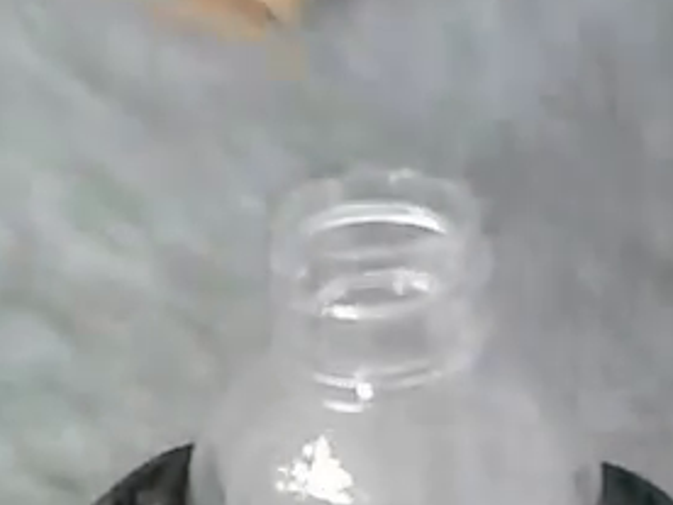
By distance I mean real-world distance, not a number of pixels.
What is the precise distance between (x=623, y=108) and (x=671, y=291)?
0.139 feet

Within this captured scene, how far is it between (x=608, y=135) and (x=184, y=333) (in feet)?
0.326

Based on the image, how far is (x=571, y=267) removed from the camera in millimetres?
238

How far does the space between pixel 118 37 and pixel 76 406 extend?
2.94 inches

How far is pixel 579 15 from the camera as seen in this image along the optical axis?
0.231 m

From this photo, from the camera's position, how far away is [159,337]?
231 millimetres

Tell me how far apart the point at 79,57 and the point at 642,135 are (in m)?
0.117

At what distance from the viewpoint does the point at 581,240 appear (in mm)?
237

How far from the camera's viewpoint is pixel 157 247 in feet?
0.752

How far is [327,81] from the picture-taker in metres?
0.228

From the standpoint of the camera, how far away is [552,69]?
232mm

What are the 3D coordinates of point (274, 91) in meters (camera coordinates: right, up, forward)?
(-0.012, 0.033, 0.228)

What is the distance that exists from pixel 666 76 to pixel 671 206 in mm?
28

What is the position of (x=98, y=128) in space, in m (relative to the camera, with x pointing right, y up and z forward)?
(-0.047, 0.024, 0.226)

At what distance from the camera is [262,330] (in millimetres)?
233

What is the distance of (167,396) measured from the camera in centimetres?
23.3

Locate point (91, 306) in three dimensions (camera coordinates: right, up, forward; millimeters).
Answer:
(-49, -11, 229)

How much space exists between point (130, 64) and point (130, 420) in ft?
0.237
